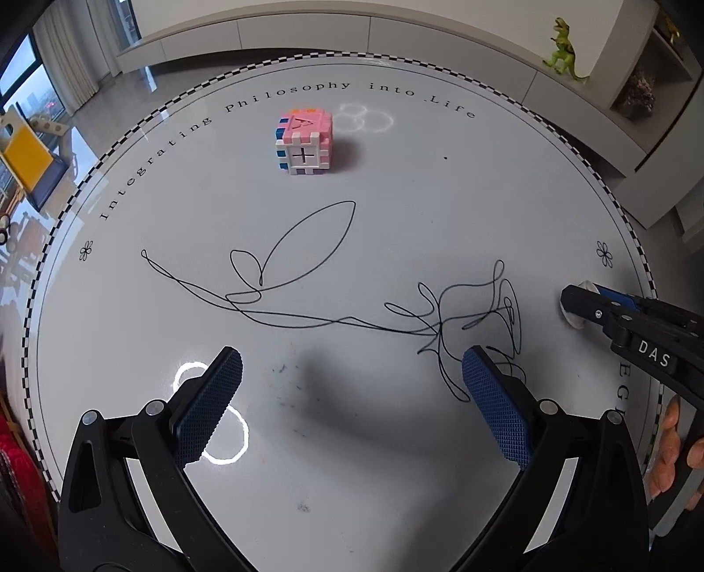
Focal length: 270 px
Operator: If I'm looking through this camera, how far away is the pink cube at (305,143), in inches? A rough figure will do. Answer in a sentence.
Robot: The scene depth at the pink cube at (305,143) is 7 inches.
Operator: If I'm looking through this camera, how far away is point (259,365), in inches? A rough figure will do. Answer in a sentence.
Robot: The scene depth at point (259,365) is 6 inches.
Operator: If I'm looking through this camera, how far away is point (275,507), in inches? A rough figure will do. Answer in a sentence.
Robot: The scene depth at point (275,507) is 4 inches.
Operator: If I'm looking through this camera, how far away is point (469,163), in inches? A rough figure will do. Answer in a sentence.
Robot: The scene depth at point (469,163) is 9 inches.
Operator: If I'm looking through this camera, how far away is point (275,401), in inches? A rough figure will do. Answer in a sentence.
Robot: The scene depth at point (275,401) is 5 inches.
